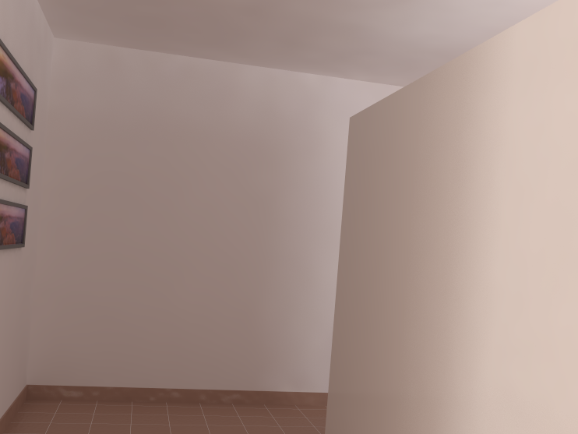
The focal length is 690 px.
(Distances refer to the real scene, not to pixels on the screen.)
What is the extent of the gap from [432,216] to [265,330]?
2.54 metres

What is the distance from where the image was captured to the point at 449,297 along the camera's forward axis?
8.63 ft

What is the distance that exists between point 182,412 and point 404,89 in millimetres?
2707

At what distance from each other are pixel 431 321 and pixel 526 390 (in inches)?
29.2

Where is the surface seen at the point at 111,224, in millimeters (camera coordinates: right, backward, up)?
(-1254, -4920, -57)

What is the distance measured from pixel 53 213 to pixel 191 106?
48.2 inches

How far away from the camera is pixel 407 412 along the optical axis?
115 inches

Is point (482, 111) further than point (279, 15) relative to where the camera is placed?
No

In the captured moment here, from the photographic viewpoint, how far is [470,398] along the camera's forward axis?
239 centimetres

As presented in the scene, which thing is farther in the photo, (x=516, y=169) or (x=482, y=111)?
(x=482, y=111)

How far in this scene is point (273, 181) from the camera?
5168 mm

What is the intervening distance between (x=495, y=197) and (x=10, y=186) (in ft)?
8.41

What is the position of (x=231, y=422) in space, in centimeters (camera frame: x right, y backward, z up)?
(-38, -452, -136)

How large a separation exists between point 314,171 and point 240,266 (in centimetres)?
91

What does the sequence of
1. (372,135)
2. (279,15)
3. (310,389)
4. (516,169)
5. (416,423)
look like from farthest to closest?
1. (310,389)
2. (279,15)
3. (372,135)
4. (416,423)
5. (516,169)

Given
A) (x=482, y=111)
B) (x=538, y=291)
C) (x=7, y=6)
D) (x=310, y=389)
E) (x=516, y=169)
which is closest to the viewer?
(x=538, y=291)

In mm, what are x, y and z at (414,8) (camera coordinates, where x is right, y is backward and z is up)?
(664, -3690, 1101)

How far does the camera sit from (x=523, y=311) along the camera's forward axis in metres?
2.11

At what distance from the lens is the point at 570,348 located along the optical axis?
1.86 metres

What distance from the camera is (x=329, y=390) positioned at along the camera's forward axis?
413cm

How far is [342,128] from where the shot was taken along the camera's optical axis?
5.29 m

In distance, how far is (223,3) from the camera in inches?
153

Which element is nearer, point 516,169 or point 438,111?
point 516,169
